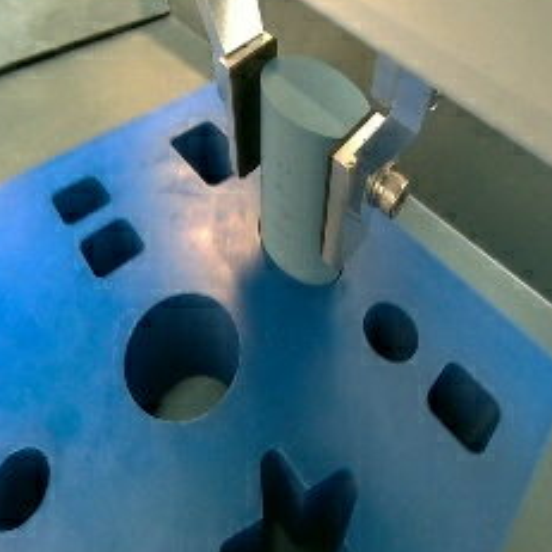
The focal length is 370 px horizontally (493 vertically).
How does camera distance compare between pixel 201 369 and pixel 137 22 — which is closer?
pixel 201 369

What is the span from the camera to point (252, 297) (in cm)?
15.6

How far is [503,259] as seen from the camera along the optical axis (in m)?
0.24

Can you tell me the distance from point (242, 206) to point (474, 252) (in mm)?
159

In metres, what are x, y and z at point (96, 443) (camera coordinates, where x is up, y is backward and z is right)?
(-0.041, -0.122, -0.059)

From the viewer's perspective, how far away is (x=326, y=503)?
127 mm

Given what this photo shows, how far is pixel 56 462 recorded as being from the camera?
4.70 inches

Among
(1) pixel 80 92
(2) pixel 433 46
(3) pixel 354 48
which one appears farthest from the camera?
(1) pixel 80 92

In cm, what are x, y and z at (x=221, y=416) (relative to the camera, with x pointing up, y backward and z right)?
(-3.6, -12.8, -1.9)

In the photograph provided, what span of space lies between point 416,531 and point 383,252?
0.293 feet

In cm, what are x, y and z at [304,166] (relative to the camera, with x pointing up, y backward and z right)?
(2.7, -12.2, 0.9)

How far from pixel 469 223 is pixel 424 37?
0.20 meters

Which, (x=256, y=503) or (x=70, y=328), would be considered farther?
(x=70, y=328)

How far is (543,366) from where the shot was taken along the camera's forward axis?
5.24 inches

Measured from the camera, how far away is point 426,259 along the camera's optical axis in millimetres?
166

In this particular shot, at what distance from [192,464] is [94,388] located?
0.140 ft

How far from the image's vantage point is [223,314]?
0.512 ft

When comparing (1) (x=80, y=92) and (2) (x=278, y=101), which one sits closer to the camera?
(2) (x=278, y=101)

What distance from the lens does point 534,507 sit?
0.538 ft

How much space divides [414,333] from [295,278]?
51mm

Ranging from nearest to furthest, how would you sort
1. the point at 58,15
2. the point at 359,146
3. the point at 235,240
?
1. the point at 359,146
2. the point at 235,240
3. the point at 58,15

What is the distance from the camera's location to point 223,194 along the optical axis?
0.19 metres
